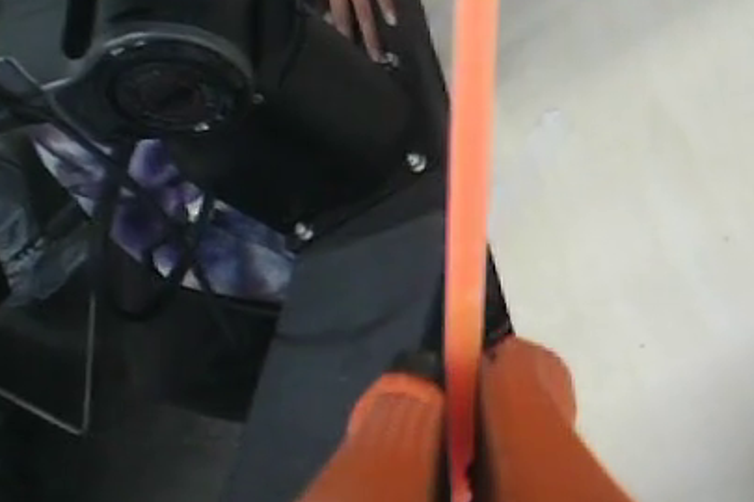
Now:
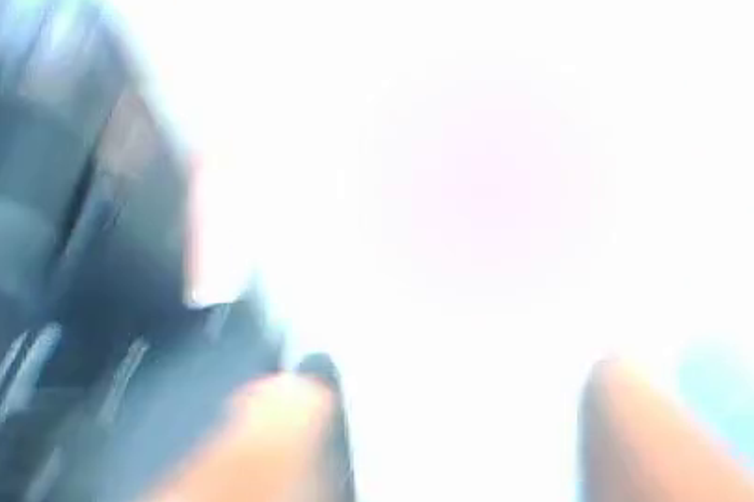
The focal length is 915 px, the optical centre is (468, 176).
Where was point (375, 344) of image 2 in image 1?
[576, 233]
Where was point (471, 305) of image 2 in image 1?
[701, 209]
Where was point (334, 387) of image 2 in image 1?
on the gripper
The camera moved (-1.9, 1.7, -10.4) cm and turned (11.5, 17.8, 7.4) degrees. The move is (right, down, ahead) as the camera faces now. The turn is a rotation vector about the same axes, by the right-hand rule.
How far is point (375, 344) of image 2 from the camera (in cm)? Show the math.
In image 1: (576, 233)
Lens distortion: small
With the camera's turn undone = (576, 233) rotated by (-11.5, -17.8, -7.4) degrees = (307, 429)
Shift in y = 429 - 344 = 85 px
Pixels from centre = 429 - 176 = 253 px
Depth = (focal length * move down - pixels from centre * move ahead) / shift = (915 * 1.7 - 253 * (-10.4)) / 85 = (1555.5 - (-2631.2)) / 85 = 4186.7 / 85 = 49.3 cm
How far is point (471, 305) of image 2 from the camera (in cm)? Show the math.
In image 1: (701, 209)
Lens distortion: small
With the camera's turn undone = (701, 209) rotated by (-11.5, -17.8, -7.4) degrees = (428, 382)
Shift in y = 382 - 305 = 77 px
Pixels from centre = 382 - 176 = 206 px
Depth = (focal length * move down - pixels from centre * move ahead) / shift = (915 * 1.7 - 206 * (-10.4)) / 77 = (1555.5 - (-2142.4)) / 77 = 3697.9 / 77 = 48.0 cm
